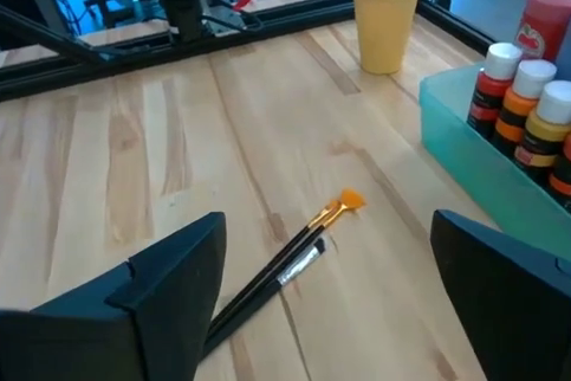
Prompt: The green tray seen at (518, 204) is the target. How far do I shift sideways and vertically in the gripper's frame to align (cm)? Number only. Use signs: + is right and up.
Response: [15.0, -7.1]

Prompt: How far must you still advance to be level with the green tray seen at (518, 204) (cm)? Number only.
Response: 16.0

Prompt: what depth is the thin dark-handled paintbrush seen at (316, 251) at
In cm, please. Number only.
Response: 31.1

